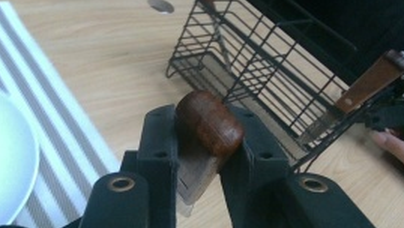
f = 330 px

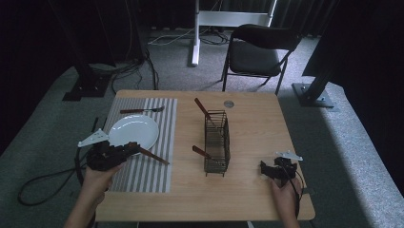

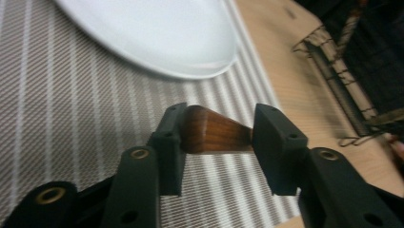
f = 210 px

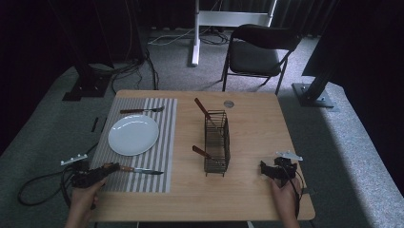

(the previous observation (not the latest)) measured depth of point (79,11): 0.148 m.
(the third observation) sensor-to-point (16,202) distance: 0.097 m.
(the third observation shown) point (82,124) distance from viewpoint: 0.128 m.
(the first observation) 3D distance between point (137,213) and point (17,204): 0.218 m.
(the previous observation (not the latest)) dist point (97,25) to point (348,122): 0.456 m.
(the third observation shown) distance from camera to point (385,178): 0.388 m.
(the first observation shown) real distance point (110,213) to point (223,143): 0.036 m.
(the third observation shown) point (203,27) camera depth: 0.257 m.
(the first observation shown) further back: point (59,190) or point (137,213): Point (59,190).
